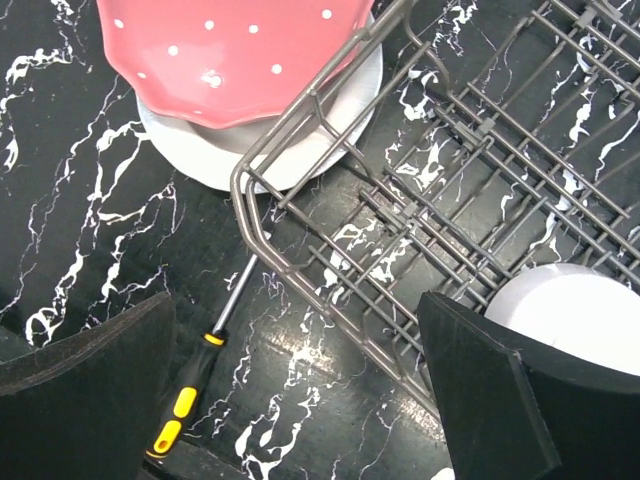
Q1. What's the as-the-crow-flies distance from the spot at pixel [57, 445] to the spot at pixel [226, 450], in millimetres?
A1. 297

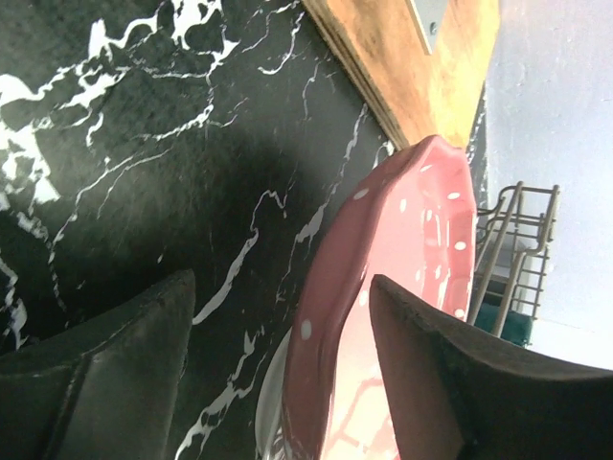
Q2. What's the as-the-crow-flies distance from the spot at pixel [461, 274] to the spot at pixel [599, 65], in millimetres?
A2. 335

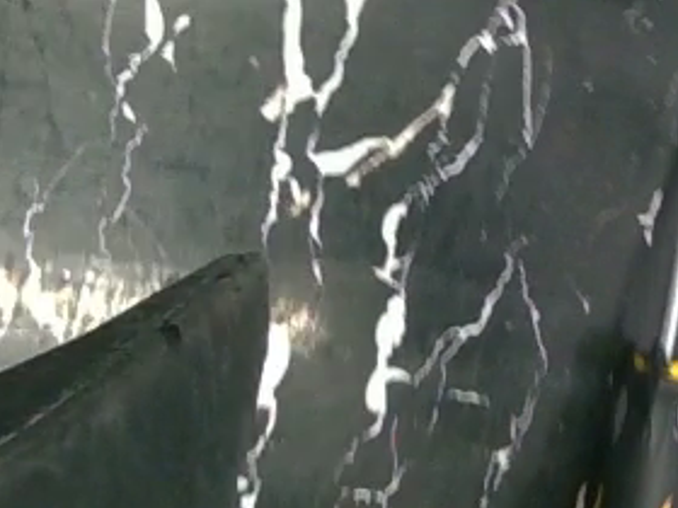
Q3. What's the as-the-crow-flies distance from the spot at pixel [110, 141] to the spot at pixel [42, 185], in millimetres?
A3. 15

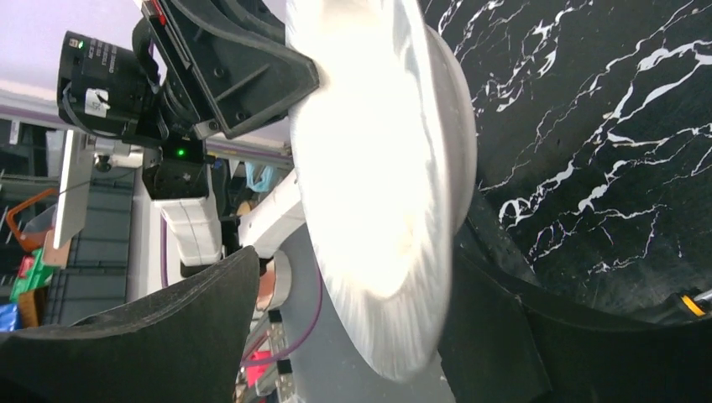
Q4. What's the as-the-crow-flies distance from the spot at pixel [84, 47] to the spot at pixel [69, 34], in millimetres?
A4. 11

